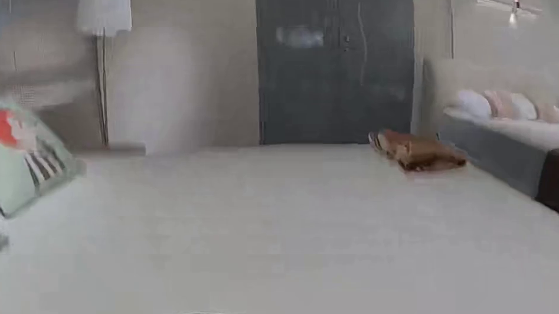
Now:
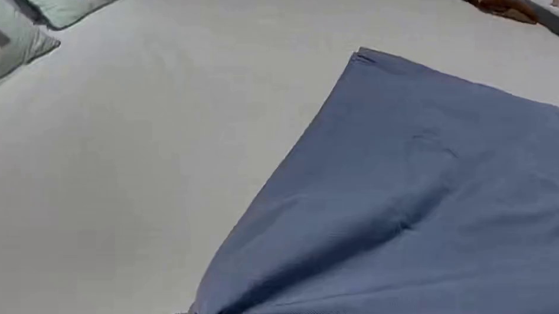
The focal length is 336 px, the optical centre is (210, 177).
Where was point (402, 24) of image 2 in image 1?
[314, 223]
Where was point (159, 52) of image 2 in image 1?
[86, 277]
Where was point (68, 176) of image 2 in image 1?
out of view
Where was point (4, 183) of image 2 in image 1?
out of view
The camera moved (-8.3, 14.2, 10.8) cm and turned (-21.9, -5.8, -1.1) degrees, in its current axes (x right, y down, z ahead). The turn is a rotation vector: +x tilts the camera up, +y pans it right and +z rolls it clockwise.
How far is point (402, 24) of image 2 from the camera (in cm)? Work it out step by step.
In image 1: (314, 223)
Lens distortion: too large to triangulate
Depth ~ 54.2 cm
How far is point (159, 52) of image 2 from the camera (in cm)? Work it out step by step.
In image 1: (86, 277)
Lens distortion: too large to triangulate
Depth ~ 48.2 cm
